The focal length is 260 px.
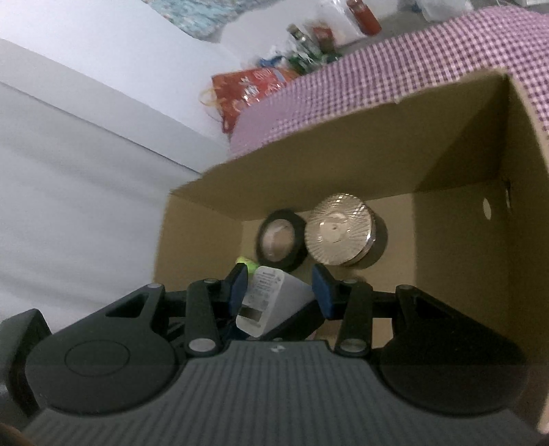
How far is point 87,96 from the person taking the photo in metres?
0.71

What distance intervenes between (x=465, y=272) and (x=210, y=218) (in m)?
0.29

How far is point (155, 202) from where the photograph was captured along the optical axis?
1.14 metres

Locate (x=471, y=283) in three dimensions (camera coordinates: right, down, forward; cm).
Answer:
(14.9, 4.9, 15.7)

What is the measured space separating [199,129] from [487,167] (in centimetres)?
104.6

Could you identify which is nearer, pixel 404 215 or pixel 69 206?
pixel 404 215

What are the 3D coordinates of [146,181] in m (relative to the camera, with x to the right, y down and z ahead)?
(-0.624, -0.183, 1.105)

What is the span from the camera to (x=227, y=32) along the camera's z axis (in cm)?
102.9

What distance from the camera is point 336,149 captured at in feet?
0.57

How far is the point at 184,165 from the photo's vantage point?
1205 millimetres

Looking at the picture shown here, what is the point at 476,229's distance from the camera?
163 mm

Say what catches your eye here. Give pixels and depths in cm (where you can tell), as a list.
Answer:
- shiny round tin (338,233): 20.6 cm
- purple checked cloth (377,69)

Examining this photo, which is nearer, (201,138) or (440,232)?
(440,232)

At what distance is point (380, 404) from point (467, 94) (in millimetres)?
143

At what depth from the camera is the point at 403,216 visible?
0.21 meters

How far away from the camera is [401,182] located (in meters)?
0.20

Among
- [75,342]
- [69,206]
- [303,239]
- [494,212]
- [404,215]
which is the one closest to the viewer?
[75,342]

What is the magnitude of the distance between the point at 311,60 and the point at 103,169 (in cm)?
108.2
